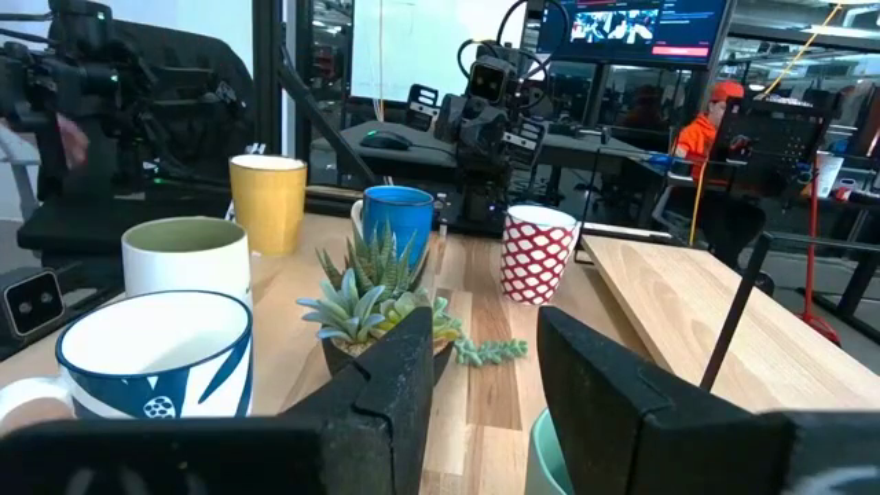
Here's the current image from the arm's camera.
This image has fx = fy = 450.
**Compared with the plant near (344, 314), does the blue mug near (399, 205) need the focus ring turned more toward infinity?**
Yes

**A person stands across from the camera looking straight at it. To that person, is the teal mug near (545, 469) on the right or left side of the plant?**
Left

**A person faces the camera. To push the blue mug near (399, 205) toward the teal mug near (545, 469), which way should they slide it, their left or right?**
Left

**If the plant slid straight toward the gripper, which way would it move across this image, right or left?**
Right

